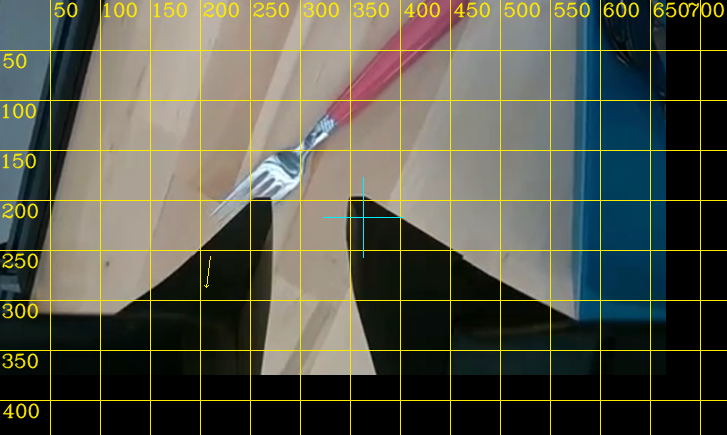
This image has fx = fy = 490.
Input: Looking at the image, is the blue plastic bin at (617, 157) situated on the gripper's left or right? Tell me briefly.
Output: Going by the photo, right.
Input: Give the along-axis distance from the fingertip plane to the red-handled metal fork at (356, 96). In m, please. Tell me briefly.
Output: Roughly 0.171m.
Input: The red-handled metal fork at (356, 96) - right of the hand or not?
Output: Yep.
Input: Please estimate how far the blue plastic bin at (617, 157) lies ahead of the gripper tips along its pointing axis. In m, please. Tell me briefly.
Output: Still 0.117m.
